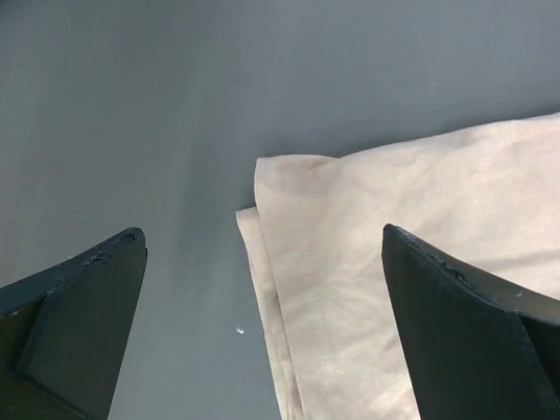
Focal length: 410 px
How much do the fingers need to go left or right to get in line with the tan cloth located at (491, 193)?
Roughly 11.7 centimetres to the right.

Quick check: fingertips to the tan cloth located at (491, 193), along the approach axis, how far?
5.0 centimetres forward.

